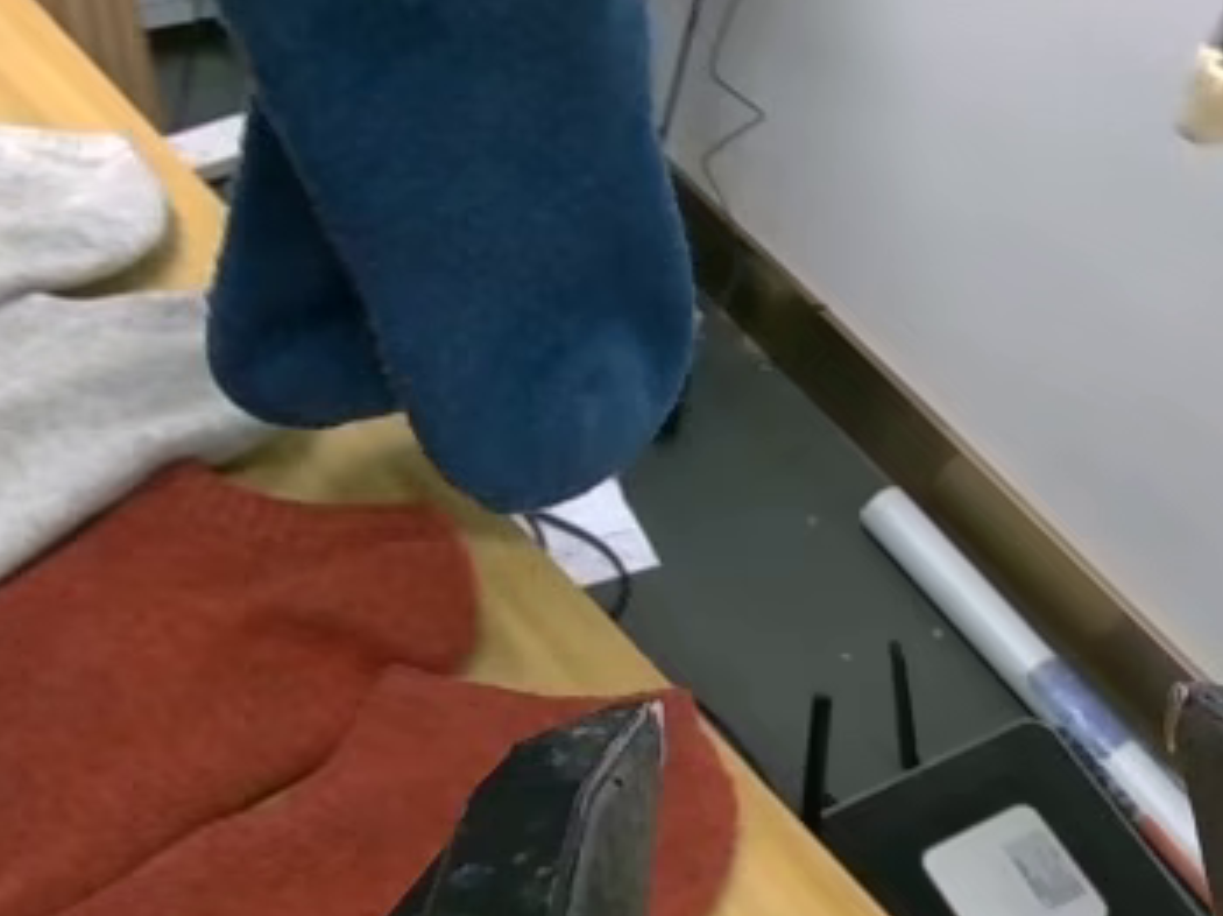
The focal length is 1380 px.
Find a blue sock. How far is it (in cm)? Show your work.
Pixel: (442, 29)
Edges: (306, 191), (647, 65)
Size in the image = sqrt((647 - 306)^2 + (191 - 65)^2) = 364 px
Real size ≈ 6.0 cm
Distance = focal length * real size / size in the image = 1380 * 6.0 / 364 = 22.7 cm
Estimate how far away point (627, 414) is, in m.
0.27
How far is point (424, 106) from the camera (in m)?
0.22
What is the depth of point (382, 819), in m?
0.27
